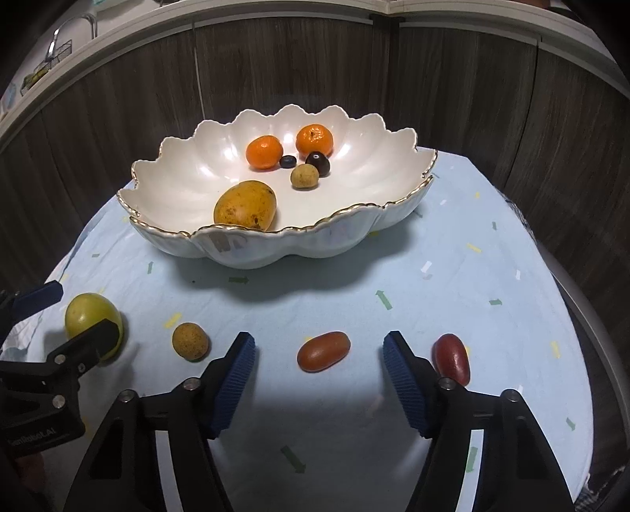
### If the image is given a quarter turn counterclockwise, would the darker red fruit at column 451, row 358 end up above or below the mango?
above

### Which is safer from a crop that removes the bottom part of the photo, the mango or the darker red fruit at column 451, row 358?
the mango

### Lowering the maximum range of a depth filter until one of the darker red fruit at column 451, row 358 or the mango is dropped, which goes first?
the mango

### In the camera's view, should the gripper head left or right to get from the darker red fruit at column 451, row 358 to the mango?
left

